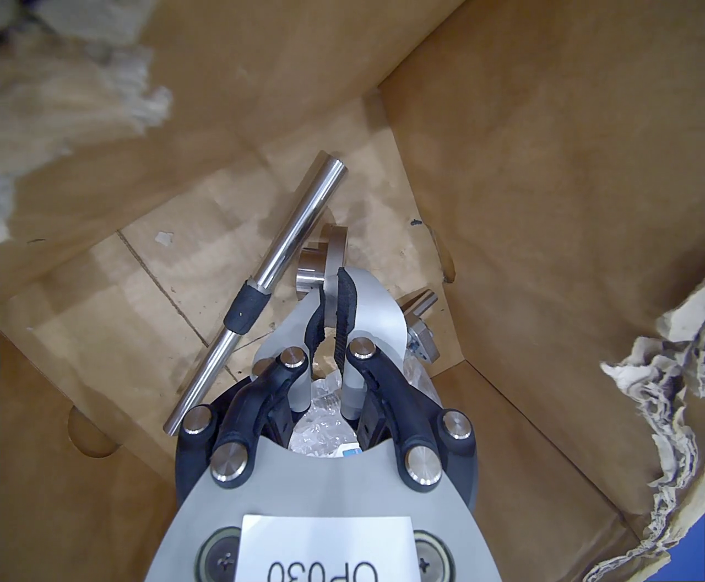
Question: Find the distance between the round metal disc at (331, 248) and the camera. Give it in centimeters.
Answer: From where the picture was taken, the round metal disc at (331, 248) is about 12.3 cm away.

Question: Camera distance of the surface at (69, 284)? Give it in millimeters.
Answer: The camera is separated from the surface at (69, 284) by 162 mm.

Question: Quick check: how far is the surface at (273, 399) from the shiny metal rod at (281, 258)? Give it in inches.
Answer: The estimated distance from the shiny metal rod at (281, 258) to the surface at (273, 399) is 3.8 in.

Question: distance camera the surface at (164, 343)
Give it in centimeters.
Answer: The camera sees the surface at (164, 343) at a depth of 18.5 cm.

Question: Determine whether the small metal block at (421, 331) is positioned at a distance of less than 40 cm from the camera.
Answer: Yes.

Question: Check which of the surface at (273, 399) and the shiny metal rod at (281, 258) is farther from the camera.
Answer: Of the surface at (273, 399) and the shiny metal rod at (281, 258), the more remote from the camera is the shiny metal rod at (281, 258).

